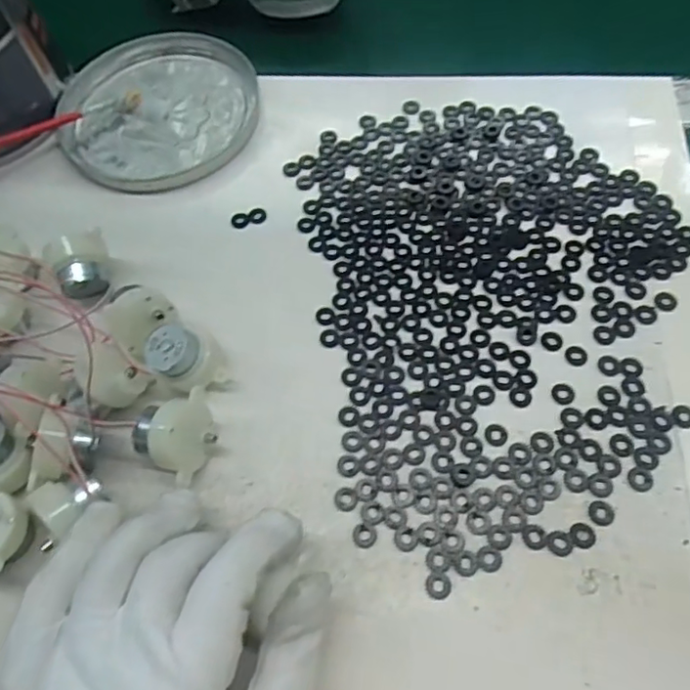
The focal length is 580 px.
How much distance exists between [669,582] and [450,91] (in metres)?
0.303

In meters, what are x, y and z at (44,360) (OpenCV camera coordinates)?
(-0.149, 0.007, 0.290)

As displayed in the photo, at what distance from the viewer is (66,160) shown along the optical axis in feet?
1.208

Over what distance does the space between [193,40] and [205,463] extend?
30.5cm

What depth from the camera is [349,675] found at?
0.228 metres

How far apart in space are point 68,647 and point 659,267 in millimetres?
318

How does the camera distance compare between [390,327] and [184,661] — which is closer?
[184,661]

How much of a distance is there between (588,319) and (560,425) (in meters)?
0.061

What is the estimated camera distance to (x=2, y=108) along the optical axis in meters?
0.372

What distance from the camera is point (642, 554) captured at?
0.804 feet

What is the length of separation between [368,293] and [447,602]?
0.510ft

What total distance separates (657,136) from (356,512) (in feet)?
0.926

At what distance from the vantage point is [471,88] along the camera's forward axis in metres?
0.379

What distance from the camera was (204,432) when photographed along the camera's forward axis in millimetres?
269

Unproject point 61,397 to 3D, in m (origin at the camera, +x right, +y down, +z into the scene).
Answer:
(-0.136, 0.025, 0.280)

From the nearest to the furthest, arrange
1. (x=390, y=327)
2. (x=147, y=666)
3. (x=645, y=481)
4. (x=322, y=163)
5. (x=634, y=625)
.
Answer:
(x=147, y=666) → (x=634, y=625) → (x=645, y=481) → (x=390, y=327) → (x=322, y=163)

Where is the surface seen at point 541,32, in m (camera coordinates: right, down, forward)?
(0.314, -0.498, 0.934)

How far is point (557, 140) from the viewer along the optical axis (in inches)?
13.86

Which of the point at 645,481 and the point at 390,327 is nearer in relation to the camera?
the point at 645,481

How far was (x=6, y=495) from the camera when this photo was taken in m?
0.256

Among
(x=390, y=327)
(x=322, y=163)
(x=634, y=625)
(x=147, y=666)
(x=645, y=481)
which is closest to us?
(x=147, y=666)

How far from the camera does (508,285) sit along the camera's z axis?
1.016ft

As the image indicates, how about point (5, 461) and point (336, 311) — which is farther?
point (336, 311)
